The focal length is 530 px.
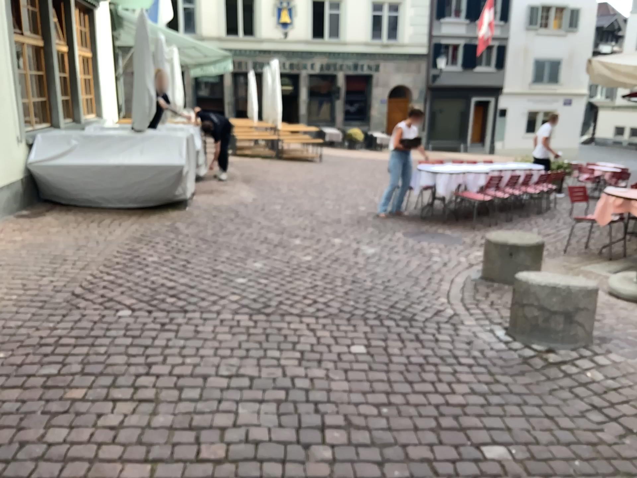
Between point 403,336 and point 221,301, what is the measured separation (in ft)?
4.29

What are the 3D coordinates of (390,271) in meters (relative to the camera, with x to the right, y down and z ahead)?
(0.71, 0.29, 4.90)

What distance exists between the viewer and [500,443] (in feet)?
7.47

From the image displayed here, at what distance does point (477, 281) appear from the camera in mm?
4789

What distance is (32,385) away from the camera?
2.57m

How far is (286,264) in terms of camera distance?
4855 millimetres

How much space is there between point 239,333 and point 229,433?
41.7 inches

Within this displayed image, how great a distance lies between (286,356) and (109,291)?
160 cm

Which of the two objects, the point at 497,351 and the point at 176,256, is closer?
the point at 497,351

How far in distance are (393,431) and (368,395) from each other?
0.31 m

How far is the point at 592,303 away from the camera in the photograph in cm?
320

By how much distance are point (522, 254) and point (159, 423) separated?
3.52 metres

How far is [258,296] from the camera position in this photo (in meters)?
3.98

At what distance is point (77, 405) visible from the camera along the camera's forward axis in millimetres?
2412

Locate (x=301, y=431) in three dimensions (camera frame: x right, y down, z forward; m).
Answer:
(-0.05, 0.83, 2.31)

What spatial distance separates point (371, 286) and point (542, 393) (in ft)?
6.15

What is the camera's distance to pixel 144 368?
2.77 metres

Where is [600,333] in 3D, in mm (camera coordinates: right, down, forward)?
(1894, 623, 3531)

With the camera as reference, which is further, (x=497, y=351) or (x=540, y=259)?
(x=540, y=259)

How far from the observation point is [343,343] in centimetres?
325
